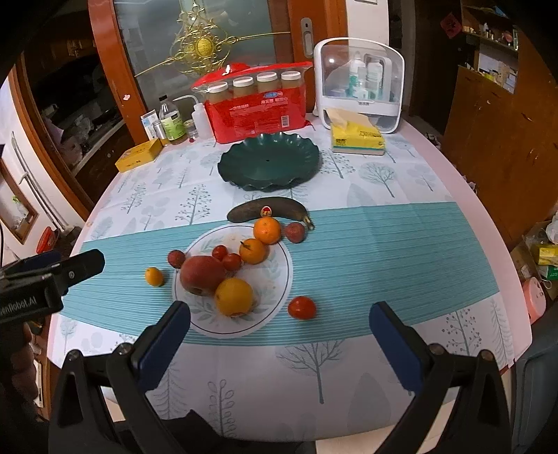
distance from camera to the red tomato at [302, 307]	259 millimeters.
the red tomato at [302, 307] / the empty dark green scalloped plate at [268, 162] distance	357 millimeters.
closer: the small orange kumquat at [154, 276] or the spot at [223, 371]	The spot at [223, 371].
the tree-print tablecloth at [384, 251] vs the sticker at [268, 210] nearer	The tree-print tablecloth.
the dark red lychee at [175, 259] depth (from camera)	329 millimeters.
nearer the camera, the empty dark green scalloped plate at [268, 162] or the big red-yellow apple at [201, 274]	The big red-yellow apple.
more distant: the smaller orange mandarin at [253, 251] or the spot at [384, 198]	The spot at [384, 198].
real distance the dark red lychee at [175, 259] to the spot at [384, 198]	409 millimeters.
